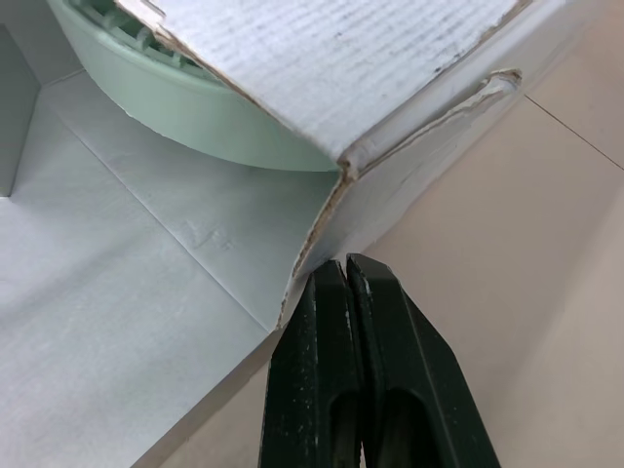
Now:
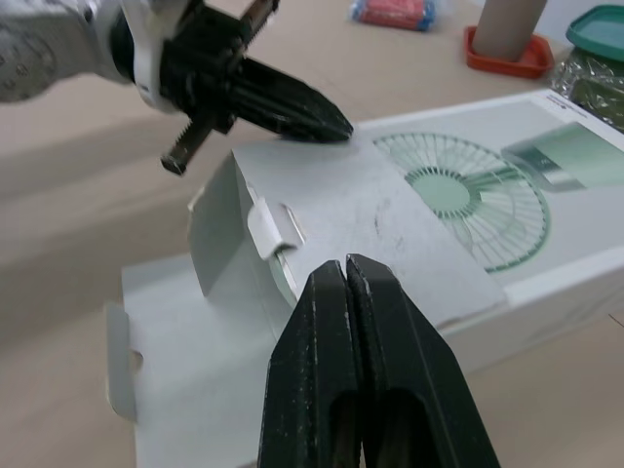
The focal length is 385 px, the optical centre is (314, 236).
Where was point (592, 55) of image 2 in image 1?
out of view
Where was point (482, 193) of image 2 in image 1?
out of view
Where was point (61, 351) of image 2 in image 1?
out of view
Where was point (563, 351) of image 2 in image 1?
[540, 165]
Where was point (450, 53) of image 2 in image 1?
out of view
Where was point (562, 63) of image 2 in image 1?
out of view
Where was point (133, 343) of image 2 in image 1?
out of view
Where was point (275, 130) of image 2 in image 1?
out of view
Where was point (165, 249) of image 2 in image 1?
out of view
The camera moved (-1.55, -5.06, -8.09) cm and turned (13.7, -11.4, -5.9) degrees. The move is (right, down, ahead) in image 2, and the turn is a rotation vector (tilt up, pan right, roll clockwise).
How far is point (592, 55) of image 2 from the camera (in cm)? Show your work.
In image 1: out of view, so can't triangulate
Depth by eye ~ 37.9 cm
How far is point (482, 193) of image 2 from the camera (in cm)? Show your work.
In image 1: out of view, so can't triangulate
Depth by eye ~ 20.2 cm
